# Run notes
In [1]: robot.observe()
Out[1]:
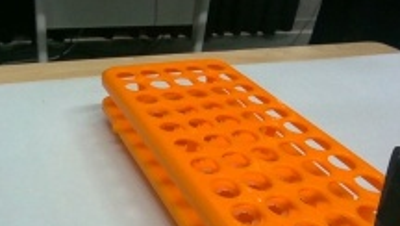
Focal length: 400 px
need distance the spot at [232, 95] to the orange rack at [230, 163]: approx. 8.9 cm
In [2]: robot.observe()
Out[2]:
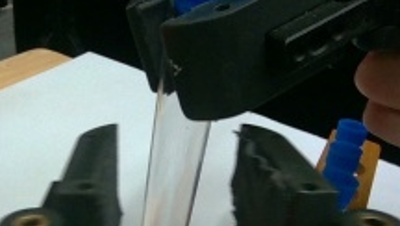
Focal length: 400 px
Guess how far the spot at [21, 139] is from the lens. approx. 37.3 cm
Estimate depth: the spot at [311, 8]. approx. 9.0 cm
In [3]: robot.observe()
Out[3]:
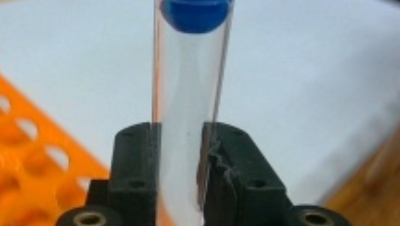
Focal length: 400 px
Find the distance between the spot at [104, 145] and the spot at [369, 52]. approx. 27.5 cm
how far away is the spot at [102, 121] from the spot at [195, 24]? approx. 19.9 cm
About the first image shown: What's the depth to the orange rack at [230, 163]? approx. 26.5 cm
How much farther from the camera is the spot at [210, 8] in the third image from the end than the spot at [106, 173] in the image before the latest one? 244.0 cm
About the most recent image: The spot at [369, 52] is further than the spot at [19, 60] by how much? approx. 11.0 cm
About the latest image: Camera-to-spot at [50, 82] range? approx. 27.3 cm
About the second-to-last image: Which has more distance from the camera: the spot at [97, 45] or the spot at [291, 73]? the spot at [97, 45]
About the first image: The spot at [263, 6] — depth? approx. 271.3 cm
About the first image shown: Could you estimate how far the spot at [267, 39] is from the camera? approx. 274.5 cm
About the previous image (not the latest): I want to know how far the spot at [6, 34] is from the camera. approx. 216.8 cm
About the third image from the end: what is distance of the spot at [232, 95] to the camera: approx. 34.0 cm
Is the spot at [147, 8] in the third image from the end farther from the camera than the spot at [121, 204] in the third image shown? yes
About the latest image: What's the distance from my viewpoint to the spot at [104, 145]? approx. 23.4 cm
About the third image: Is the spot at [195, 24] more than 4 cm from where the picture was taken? yes
